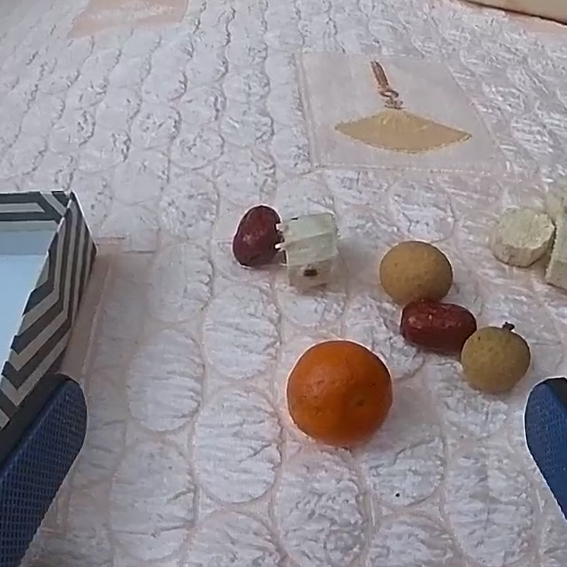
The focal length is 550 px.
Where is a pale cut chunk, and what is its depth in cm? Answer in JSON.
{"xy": [313, 246], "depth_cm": 21.0}
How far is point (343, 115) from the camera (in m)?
0.313
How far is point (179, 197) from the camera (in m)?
0.262
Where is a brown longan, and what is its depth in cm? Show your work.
Pixel: (494, 360)
Edges: (473, 387), (515, 332)
Apparent size = √((515 - 473)² + (387 - 332)²) = 69 px
True size ≈ 2.4 cm
Distance from the camera = focal length · true size / apparent size = 550 · 2.4 / 69 = 19.1 cm
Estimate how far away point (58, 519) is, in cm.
15.1
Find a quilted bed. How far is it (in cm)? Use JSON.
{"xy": [224, 101], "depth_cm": 32.5}
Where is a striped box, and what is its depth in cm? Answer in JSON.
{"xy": [45, 279], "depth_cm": 18.3}
